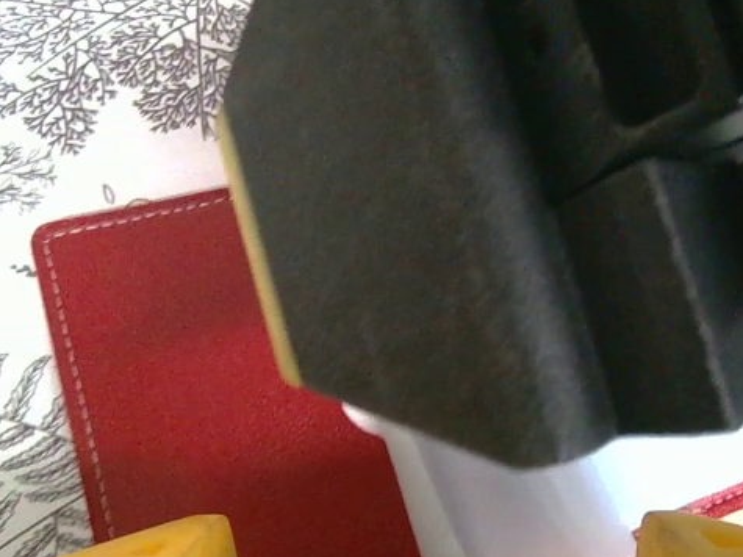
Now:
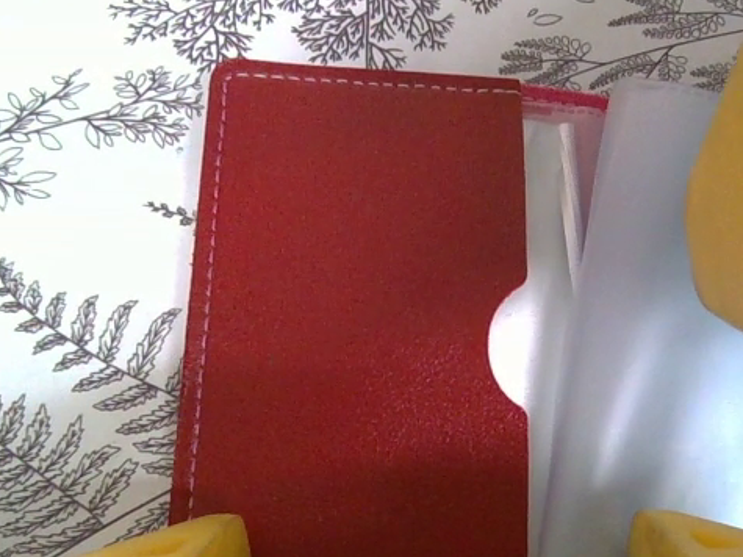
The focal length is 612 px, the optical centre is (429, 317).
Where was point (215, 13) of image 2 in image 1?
[60, 91]
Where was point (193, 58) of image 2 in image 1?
[43, 133]
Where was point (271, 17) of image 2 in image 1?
[113, 93]
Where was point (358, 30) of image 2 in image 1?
[194, 101]
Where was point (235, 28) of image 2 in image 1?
[80, 104]
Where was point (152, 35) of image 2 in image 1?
[2, 113]
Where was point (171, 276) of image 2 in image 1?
[38, 328]
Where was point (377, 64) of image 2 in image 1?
[211, 132]
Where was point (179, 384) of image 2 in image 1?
[53, 421]
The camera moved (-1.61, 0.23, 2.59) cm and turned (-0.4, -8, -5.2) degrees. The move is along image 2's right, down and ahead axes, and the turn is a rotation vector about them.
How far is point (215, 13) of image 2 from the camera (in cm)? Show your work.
Same point in image 1: (60, 91)
Lens distortion: small
Without the rotation = (60, 91) rotated by (0.4, 8, 5.2) degrees = (187, 75)
Parallax in y = 75 − 13 = 62 px
Pixels from centre = 75 − 317 = -242 px
Depth = (focal length × move down − pixels from centre × move ahead) / parallax = (612 × 0.23 − (-242) × 2.59) / 62 = (140.76 − (-626.78)) / 62 = 767.54 / 62 = 12.4 cm
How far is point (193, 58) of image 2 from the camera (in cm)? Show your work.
Same point in image 1: (43, 133)
Lens distortion: small
Without the rotation = (43, 133) rotated by (0.4, 8, 5.2) degrees = (169, 113)
Parallax in y = 113 − 58 = 55 px
Pixels from centre = 113 − 317 = -204 px
Depth = (focal length × move down − pixels from centre × move ahead) / parallax = (612 × 0.23 − (-204) × 2.59) / 55 = (140.76 − (-528.36)) / 55 = 669.12 / 55 = 12.2 cm
